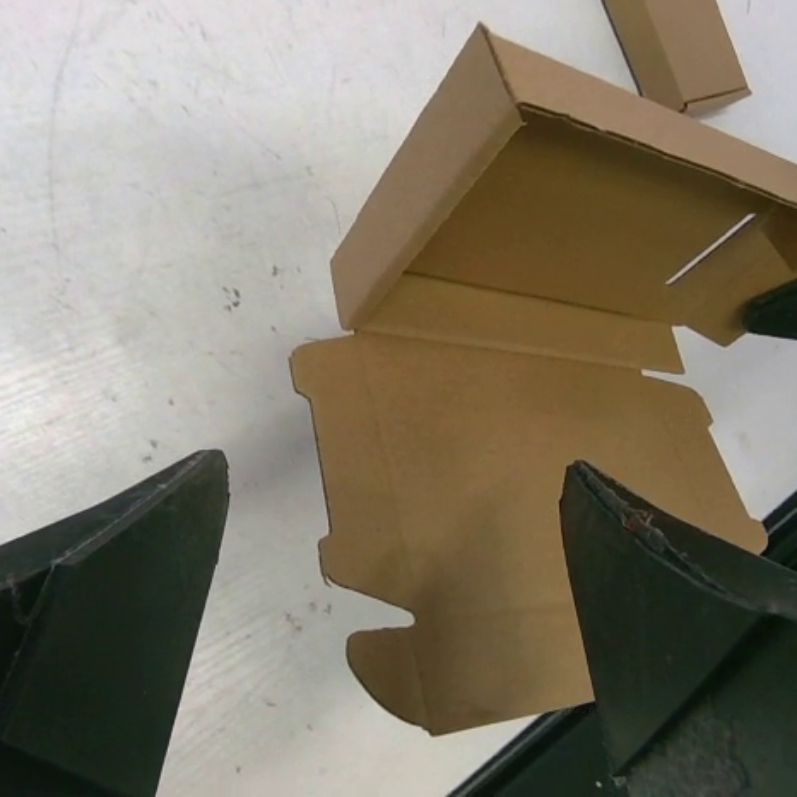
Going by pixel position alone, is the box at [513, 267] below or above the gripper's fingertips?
In the image, the box at [513, 267] is above the gripper's fingertips.

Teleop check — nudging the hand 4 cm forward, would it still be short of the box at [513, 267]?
yep

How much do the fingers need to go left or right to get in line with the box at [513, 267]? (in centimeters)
Looks like 3.5 cm right.

